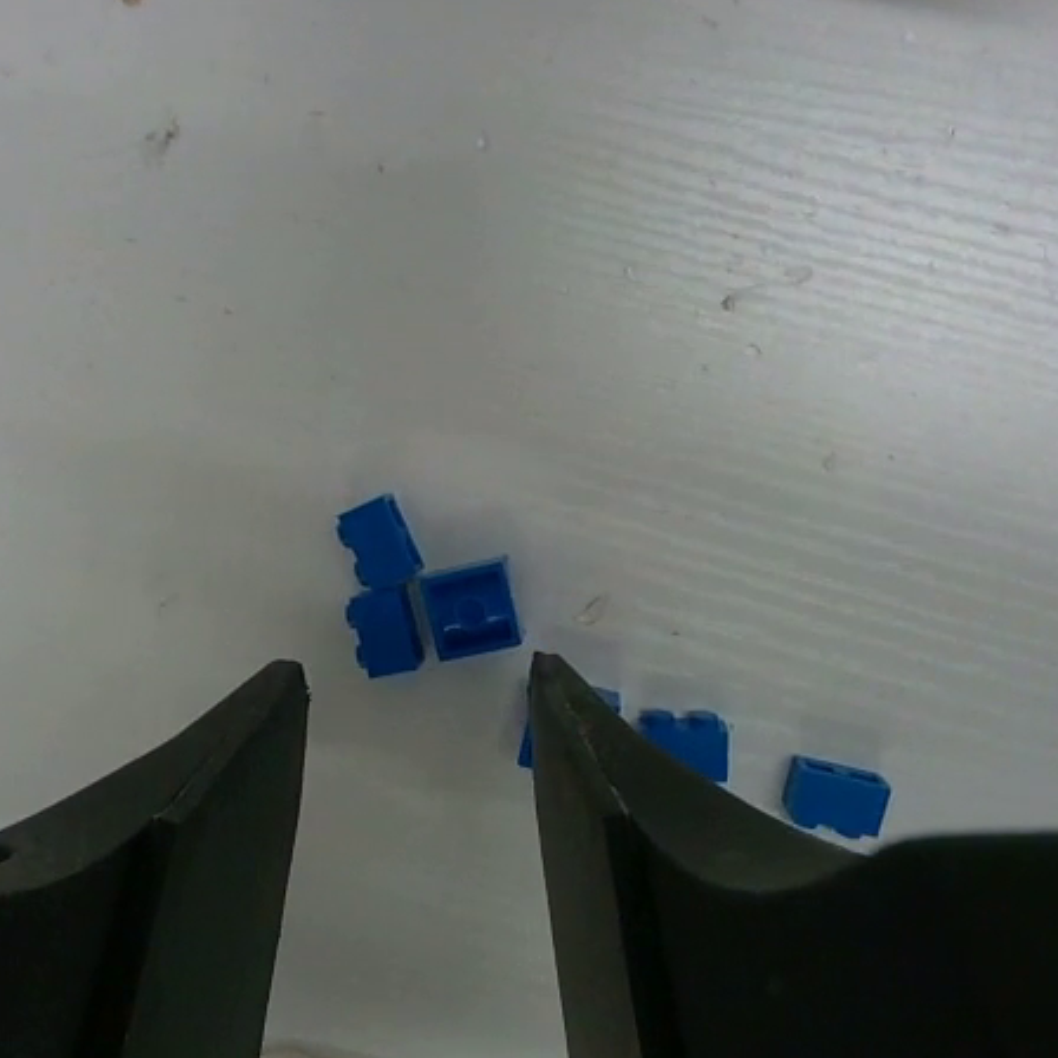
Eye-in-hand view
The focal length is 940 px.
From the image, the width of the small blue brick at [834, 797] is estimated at 0.5 in.
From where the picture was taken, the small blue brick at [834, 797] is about 6.6 in away.
